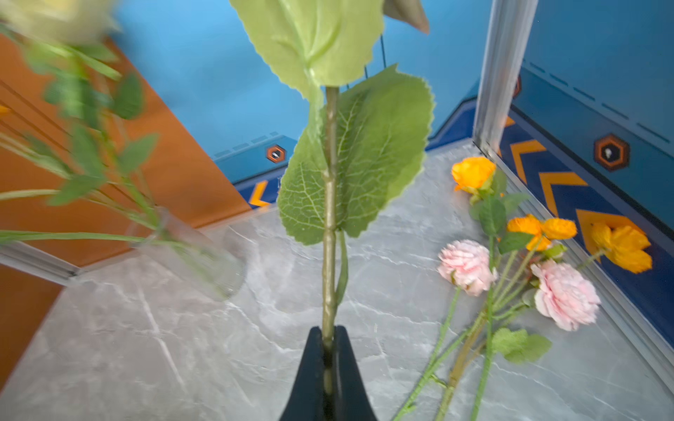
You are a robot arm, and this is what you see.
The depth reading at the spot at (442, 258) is 359 mm.
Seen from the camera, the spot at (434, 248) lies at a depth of 404 mm.
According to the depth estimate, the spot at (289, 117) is 476 mm from the camera.
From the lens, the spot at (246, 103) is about 446 mm away.
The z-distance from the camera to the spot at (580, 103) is 323 mm.
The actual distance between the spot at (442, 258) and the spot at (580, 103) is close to 271 mm.
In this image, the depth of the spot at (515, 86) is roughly 429 mm.
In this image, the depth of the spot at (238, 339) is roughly 418 mm.
